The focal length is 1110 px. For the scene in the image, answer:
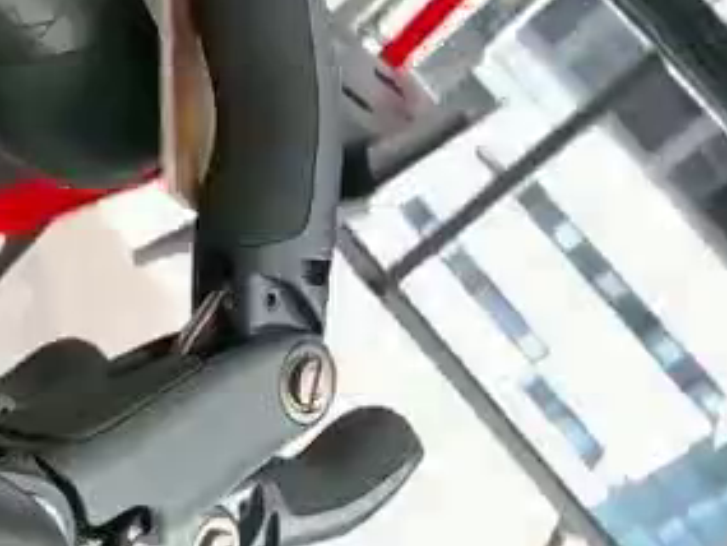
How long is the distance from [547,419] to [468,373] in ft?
0.990

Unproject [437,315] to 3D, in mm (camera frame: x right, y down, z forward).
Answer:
(244, 140, 4002)

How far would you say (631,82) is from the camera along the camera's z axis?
3.518m

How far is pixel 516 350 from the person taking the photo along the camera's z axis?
12.892 feet

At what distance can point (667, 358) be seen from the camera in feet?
12.329

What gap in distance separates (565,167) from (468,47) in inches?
19.87

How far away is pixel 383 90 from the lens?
1.336m

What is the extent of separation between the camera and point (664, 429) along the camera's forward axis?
3821mm

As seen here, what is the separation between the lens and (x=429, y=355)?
398.6cm

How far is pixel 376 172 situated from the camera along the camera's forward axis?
1.150 m

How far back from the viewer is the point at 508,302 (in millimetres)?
3899

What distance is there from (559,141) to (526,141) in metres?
0.111

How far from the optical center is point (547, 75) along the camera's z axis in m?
3.619

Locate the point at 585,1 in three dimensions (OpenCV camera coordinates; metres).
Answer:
(0.685, -0.857, 3.503)

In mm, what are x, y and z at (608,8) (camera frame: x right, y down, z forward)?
(751, -828, 3489)
